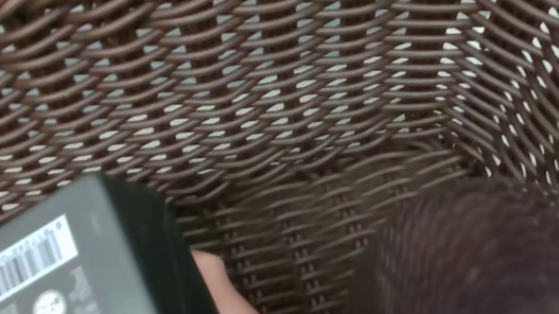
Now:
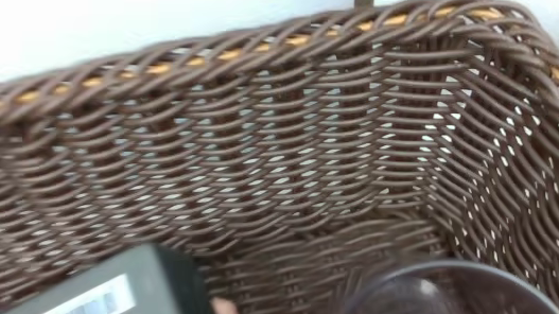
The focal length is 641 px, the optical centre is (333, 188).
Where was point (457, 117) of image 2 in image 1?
[487, 15]
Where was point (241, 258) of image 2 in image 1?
[234, 205]
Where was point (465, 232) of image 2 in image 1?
[498, 161]
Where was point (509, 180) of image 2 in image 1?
[554, 89]
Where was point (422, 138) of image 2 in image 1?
[444, 46]
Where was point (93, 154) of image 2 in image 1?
[39, 78]
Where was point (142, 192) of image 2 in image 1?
[106, 127]
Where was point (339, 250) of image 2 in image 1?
[349, 190]
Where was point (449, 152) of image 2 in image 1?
[477, 62]
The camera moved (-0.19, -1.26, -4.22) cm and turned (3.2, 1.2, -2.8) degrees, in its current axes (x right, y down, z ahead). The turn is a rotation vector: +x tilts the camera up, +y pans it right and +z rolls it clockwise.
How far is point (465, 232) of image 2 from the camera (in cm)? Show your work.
Same point in image 1: (498, 161)
Lens distortion: small
Corrected for the turn = (498, 161) rotated by (-3.2, -1.2, 2.8) degrees = (484, 205)
Disparity in y = 205 - 232 = -27 px
Pixels from centre = 205 - 188 = 17 px
Depth = (focal length * move down - pixels from centre * move ahead) / disparity = (641 * (-1.26) - 17 * (-4.22)) / (-27) = (-807.66 - (-71.74)) / (-27) = -735.92 / (-27) = 27.3 cm
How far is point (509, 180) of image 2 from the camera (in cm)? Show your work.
Same point in image 1: (554, 89)
Lens distortion: small
Corrected for the turn = (554, 89) rotated by (-3.2, -1.2, 2.8) degrees = (541, 136)
Disparity in y = 136 - 180 = -44 px
Pixels from centre = 136 - 188 = -52 px
Depth = (focal length * move down - pixels from centre * move ahead) / disparity = (641 * (-1.26) - (-52) * (-4.22)) / (-44) = (-807.66 - 219.44) / (-44) = -1027.1 / (-44) = 23.3 cm
